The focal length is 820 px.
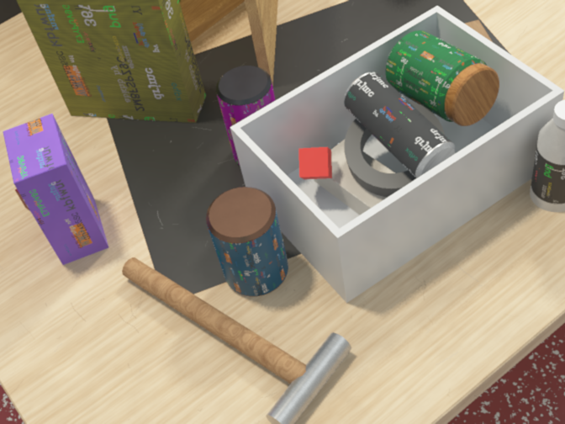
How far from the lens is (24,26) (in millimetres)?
1292

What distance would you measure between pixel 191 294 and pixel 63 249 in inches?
6.91

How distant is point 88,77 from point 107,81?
2.6 cm

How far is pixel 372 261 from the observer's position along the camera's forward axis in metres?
0.87

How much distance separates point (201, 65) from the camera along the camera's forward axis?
1.17m

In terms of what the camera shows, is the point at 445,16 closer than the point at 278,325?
No

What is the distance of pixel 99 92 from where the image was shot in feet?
3.59

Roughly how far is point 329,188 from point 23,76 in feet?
1.73

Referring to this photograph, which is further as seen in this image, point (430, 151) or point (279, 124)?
point (279, 124)

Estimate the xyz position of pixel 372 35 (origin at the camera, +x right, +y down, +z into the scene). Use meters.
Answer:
(0.126, -0.248, 1.163)

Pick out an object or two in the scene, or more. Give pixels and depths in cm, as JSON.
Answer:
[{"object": "cube", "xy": [315, 163], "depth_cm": 93.5}, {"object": "can", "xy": [397, 124], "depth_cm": 88.1}, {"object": "bottle", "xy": [561, 158], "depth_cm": 86.7}, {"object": "box", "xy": [55, 188], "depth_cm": 88.9}]

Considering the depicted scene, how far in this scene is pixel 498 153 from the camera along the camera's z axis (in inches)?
34.89

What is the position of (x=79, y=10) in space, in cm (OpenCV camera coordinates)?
(-24.5, -24.3, 98.2)

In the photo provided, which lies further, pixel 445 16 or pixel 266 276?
pixel 445 16

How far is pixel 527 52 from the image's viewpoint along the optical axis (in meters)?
1.10

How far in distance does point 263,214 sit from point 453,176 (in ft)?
0.66

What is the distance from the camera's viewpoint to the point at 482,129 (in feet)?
3.35

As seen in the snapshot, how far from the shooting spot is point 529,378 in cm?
160.9
